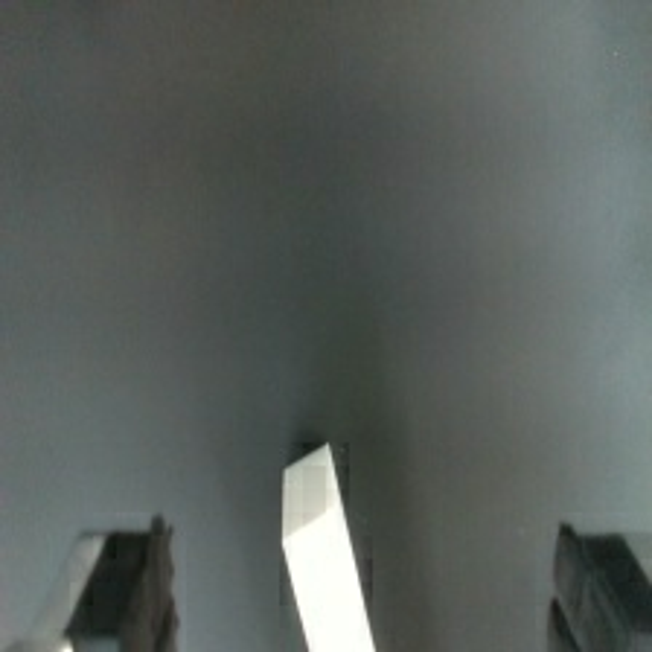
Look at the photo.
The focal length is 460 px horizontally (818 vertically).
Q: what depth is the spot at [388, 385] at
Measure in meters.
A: Maybe 0.194 meters.
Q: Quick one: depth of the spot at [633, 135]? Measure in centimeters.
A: That's 18.1 centimeters.
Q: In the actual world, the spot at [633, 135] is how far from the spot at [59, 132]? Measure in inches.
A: I'd say 8.6 inches.
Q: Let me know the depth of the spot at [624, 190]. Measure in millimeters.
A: The spot at [624, 190] sits about 184 millimeters away.
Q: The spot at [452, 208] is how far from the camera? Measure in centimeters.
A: The spot at [452, 208] sits about 18.1 centimeters away.
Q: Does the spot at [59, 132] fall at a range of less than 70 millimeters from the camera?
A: No.
